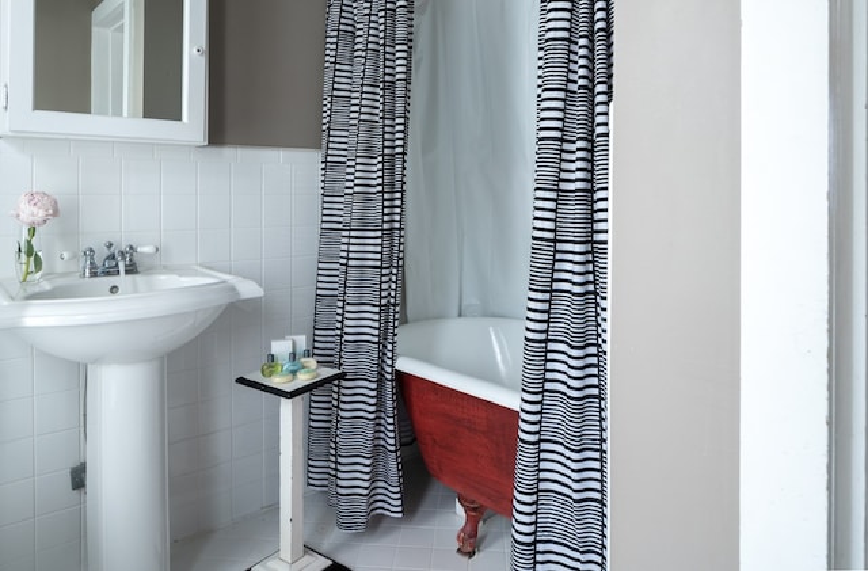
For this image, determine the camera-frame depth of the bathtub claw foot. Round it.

2.5 m

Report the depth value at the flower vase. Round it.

2.2 m

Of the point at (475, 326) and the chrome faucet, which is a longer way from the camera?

the point at (475, 326)

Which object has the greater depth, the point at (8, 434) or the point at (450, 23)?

the point at (450, 23)

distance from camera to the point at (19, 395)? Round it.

2.2 m

